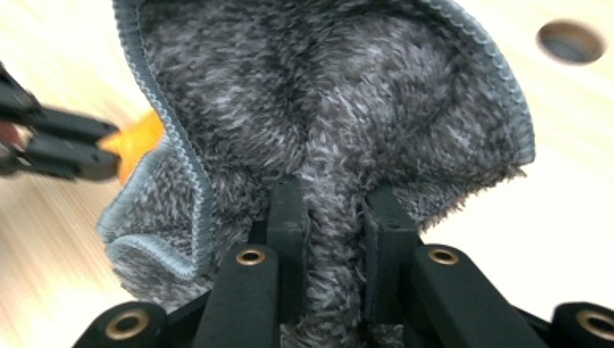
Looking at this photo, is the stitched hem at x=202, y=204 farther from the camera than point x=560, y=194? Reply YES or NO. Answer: NO
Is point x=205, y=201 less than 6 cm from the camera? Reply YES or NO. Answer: NO
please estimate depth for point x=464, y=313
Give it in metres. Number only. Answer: 0.054
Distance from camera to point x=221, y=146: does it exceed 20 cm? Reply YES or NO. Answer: NO
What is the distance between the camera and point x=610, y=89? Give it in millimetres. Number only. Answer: 270
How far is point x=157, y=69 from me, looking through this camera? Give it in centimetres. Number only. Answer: 8.5
